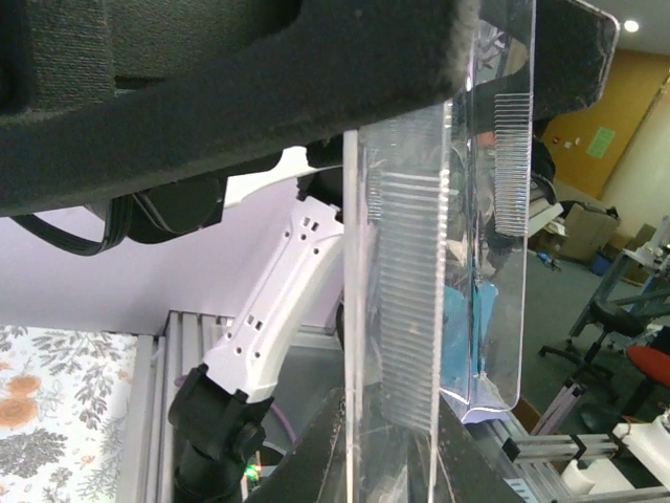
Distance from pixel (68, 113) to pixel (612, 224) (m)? 5.517 m
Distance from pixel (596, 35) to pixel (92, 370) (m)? 0.662 m
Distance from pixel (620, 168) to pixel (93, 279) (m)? 5.330 m
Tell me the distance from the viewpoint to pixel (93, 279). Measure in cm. 68.9 cm
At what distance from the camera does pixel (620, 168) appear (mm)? 4635 mm
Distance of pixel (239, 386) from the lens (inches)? 16.8 in
